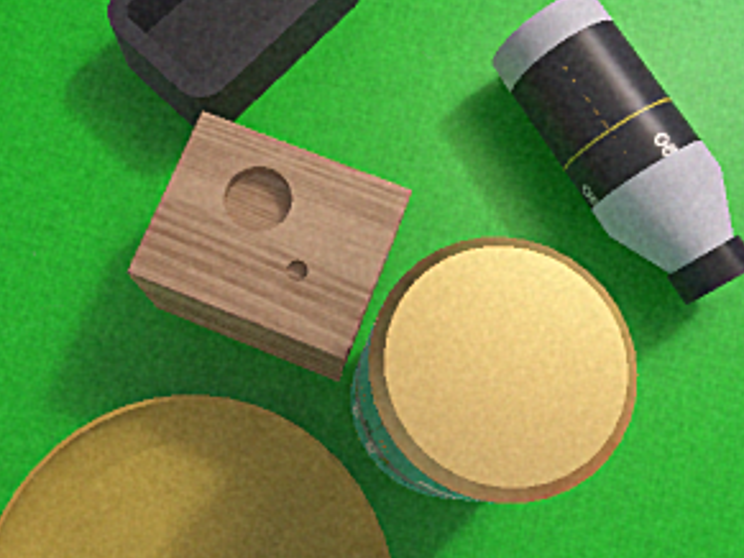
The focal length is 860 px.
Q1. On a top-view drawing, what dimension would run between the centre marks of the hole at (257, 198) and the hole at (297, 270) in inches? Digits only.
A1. 1

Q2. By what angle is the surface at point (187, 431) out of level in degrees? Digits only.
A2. 27

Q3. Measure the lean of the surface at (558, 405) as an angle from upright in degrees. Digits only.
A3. 90

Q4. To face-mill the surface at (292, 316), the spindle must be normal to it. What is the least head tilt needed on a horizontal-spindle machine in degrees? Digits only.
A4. 90

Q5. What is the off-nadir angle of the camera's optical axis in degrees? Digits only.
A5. 14

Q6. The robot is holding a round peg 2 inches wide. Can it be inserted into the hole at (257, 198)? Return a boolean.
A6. false

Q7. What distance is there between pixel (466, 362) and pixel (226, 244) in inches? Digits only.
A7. 4

